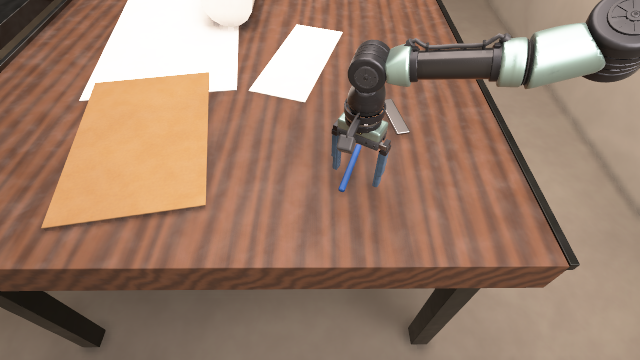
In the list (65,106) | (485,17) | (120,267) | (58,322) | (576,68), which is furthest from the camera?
(485,17)

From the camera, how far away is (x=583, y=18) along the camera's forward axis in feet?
6.415

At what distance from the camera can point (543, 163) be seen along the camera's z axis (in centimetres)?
182.3

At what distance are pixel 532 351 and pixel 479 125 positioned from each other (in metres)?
0.931

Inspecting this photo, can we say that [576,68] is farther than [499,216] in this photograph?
No

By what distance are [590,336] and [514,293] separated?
10.91 inches

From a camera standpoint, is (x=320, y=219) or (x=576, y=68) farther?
(x=320, y=219)

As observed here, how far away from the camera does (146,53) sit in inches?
40.26

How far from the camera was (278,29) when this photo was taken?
3.710 ft

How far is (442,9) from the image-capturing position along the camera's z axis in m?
1.222

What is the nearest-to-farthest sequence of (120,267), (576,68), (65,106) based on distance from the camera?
(576,68), (120,267), (65,106)

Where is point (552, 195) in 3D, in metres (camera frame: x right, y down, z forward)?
(1.141, 0.076, 1.689)

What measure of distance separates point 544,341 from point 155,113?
1503 mm

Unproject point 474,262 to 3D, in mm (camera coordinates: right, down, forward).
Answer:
(276, 147, 614)

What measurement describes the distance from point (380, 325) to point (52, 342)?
1196 millimetres

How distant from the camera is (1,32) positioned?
1.036 metres

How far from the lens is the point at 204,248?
0.626 metres

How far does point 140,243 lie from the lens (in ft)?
2.069

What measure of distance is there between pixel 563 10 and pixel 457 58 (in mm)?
2291

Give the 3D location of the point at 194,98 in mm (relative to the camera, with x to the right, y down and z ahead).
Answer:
(-323, -210, 886)

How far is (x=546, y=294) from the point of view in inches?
54.15

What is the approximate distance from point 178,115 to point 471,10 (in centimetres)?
294.3

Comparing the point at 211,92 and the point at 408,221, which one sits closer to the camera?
the point at 408,221
